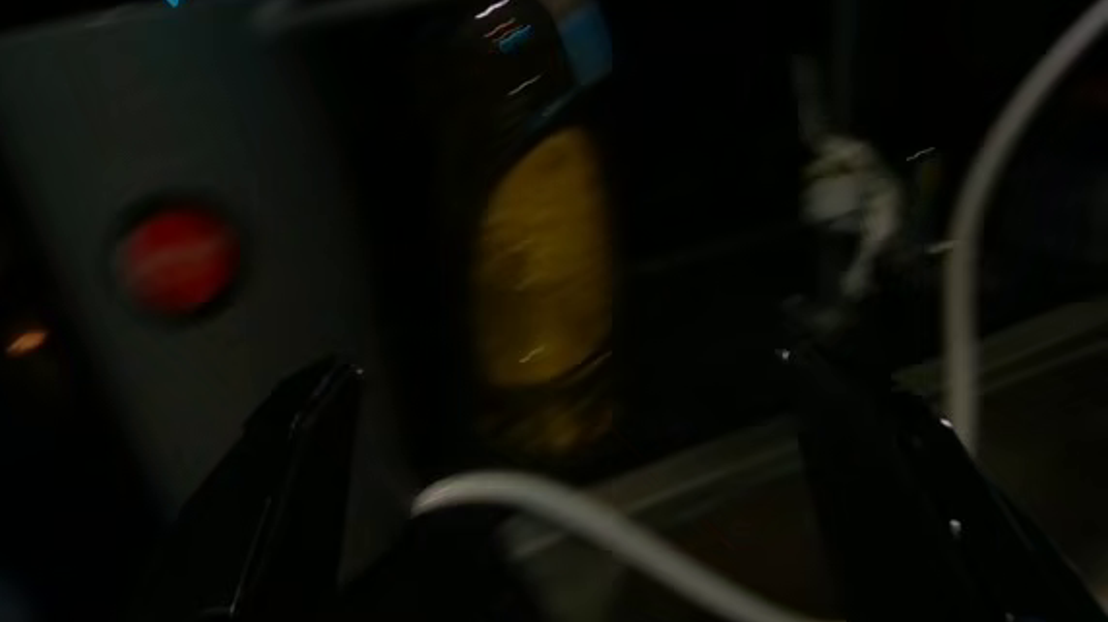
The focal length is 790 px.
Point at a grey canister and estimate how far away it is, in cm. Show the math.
Pixel: (186, 272)
Edges: (59, 284), (339, 160)
Apparent span = sqrt((339 - 59)^2 + (284 - 160)^2) = 306 px
Real span ≈ 10.5 cm
Depth = focal length * real span / apparent span = 790 * 10.5 / 306 = 27.1 cm
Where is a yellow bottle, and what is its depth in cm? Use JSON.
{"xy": [535, 283], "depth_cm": 40.2}
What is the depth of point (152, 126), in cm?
24.8
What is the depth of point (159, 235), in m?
0.257
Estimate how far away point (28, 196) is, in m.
0.256
